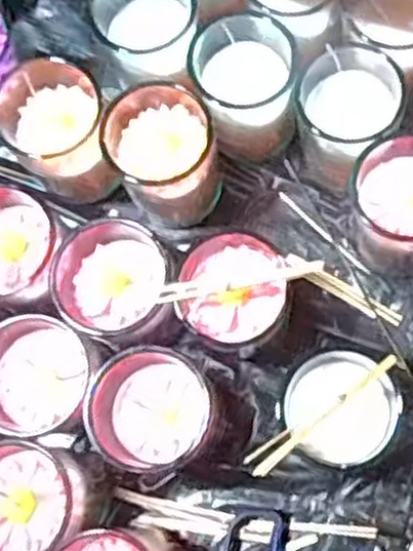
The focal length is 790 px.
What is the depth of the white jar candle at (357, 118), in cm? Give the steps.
Edge pixels: (342, 44), (341, 192)
True size ≈ 10.4 cm
Size in the image = √((342 − 341)² + (192 − 44)²) = 148 px
Distance from the camera = focal length × true size ÷ size in the image = 790 × 10.4 ÷ 148 = 55.5 cm
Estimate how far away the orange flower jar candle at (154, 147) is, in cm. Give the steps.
Edge pixels: (172, 84), (172, 227)
True size ≈ 9.9 cm
Size in the image = 227 − 84 = 143 px
Distance from the camera = focal length × true size ÷ size in the image = 790 × 9.9 ÷ 143 = 54.7 cm
